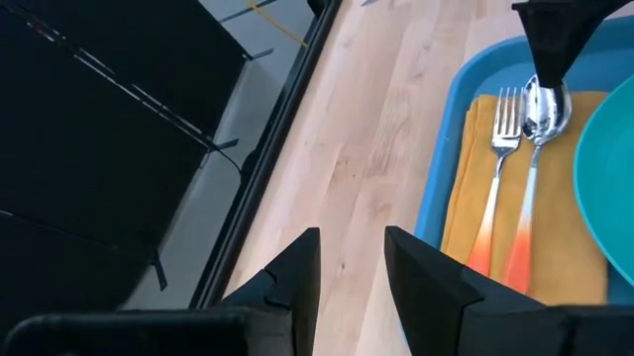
Does the TCP fall short of the napkin located at x=569, y=267 after 0.071 m along its heading? Reply YES or NO.
YES
Estimate how much forward motion is left before the fingertips draw level with the spoon located at x=547, y=108. [m] Reply in plain English.
Around 0.189 m forward.
How far should the hand move laterally to line up with the fork located at x=507, y=124? [m] Reply in plain English.
That's 0.173 m to the right.
Along the gripper's axis, how far is the fork located at x=507, y=124 ahead of the jaws? [m] Reply in plain English.
0.215 m ahead.
Relative to the TCP, is the napkin located at x=569, y=267 off to the right? Reply YES or NO.
YES
what correction lines the end effector up with the spoon located at x=547, y=108? horizontal and vertical
[m] Reply in plain English.
Needs 0.190 m to the right and 0.020 m up to point at the spoon located at x=547, y=108.
In the tool frame, what's the up-or-down component of the offset to the napkin located at x=569, y=267 from the tool axis? [m] Reply in plain English.
Move 0.084 m down.
